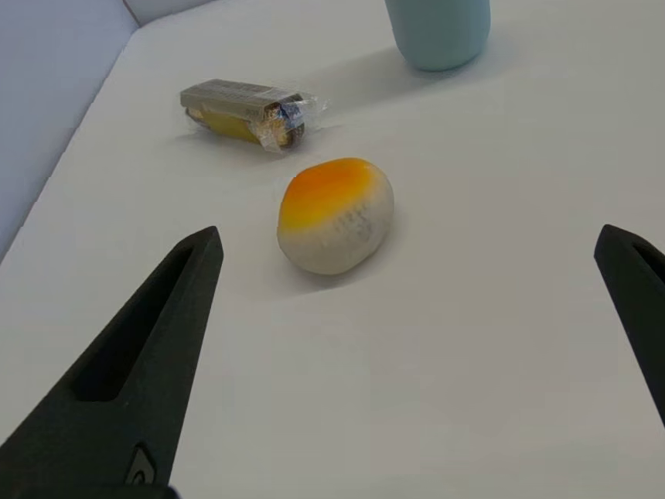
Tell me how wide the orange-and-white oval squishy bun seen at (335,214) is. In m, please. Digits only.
0.058
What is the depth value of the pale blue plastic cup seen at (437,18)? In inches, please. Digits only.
12.6
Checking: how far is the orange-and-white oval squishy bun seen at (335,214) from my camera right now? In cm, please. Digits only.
23.9
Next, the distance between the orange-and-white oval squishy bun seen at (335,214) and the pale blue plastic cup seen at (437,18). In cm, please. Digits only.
16.9
